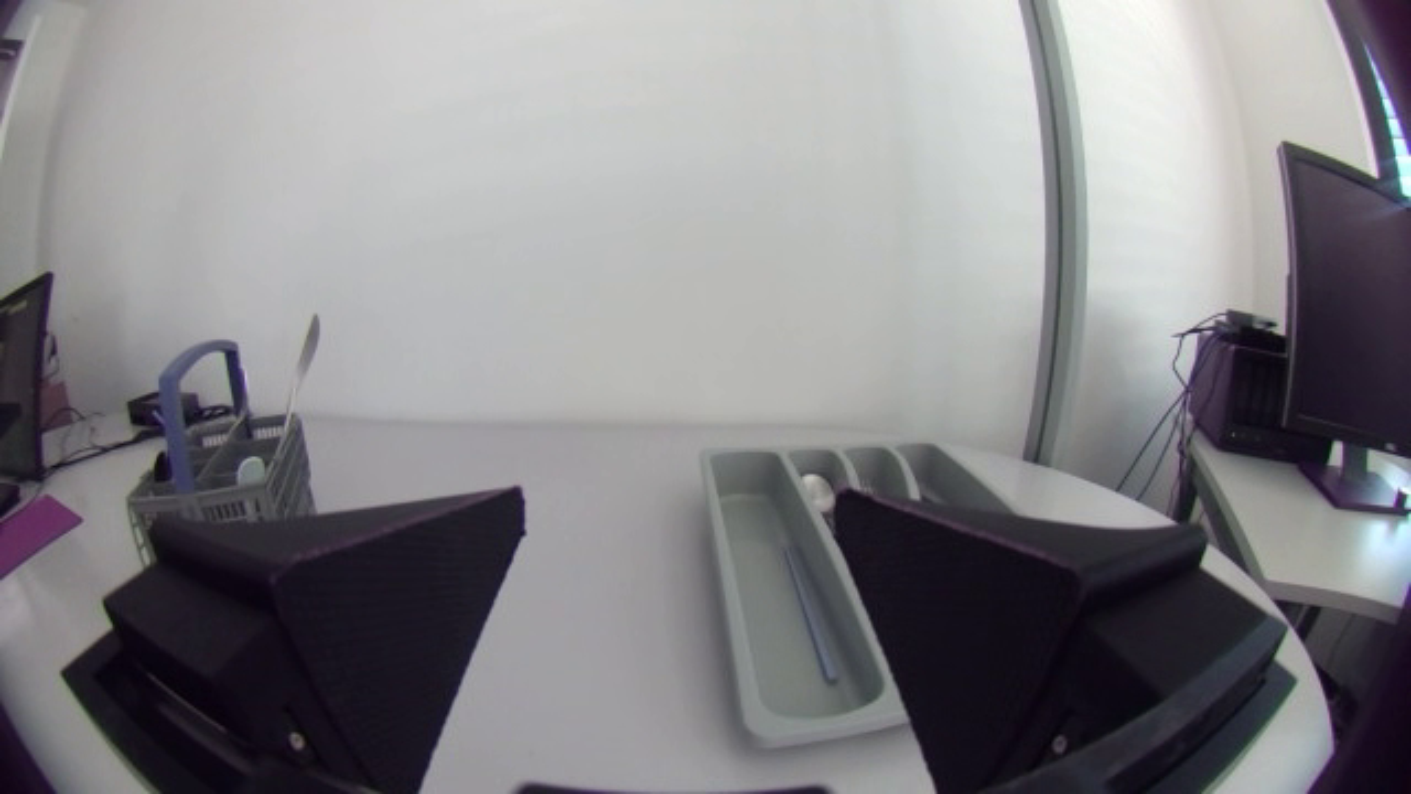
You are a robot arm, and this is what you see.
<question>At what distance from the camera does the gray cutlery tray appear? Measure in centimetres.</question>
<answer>28.5 cm.</answer>
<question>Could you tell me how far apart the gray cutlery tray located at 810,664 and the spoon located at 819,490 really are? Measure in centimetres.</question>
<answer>Around 24.1 cm, point to point.</answer>
